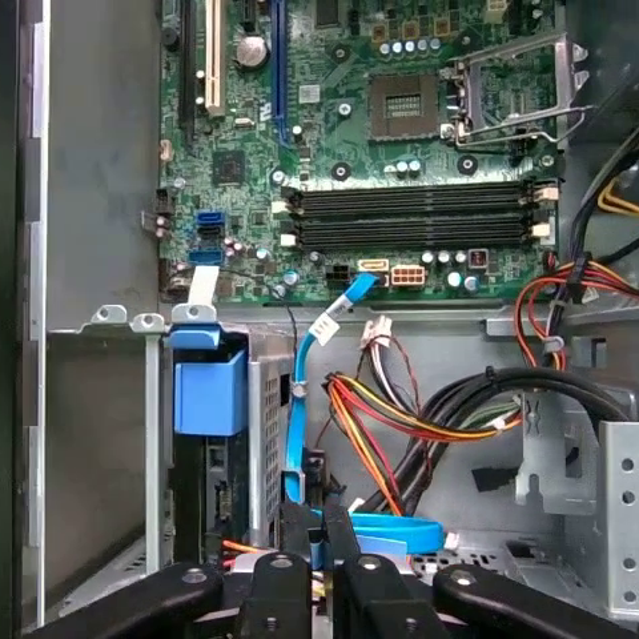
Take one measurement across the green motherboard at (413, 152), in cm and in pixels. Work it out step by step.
True size ≈ 24.5 cm
Edge pixels: (160, 152), (558, 152)
Size in the image = 558 − 160 = 398 px
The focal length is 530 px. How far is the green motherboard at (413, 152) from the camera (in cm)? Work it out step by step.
Depth = focal length × true size ÷ size in the image = 530 × 24.5 ÷ 398 = 32.6 cm
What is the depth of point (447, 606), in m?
0.103
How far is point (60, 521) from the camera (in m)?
0.236
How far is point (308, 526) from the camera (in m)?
0.146
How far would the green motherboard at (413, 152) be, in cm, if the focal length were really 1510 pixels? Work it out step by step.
Depth = focal length × true size ÷ size in the image = 1510 × 24.5 ÷ 398 = 93.0 cm
